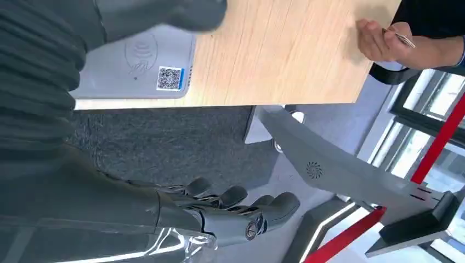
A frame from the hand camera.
**Question:** Width of the QR label located at (170, 74) greater than 40 mm? (yes/no)
**Answer:** No.

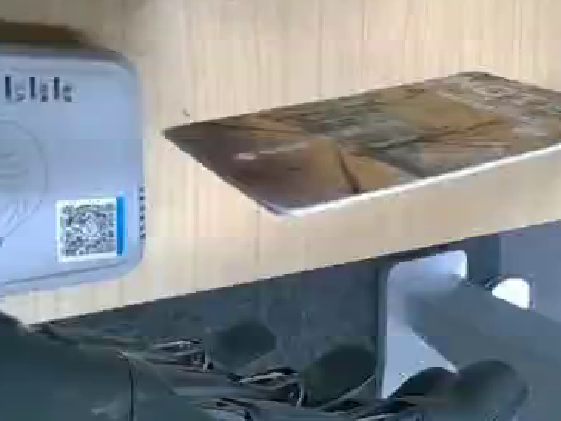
**Question:** Width of the QR code located at (90, 241) greater than 50 mm? (yes/no)
**Answer:** No.

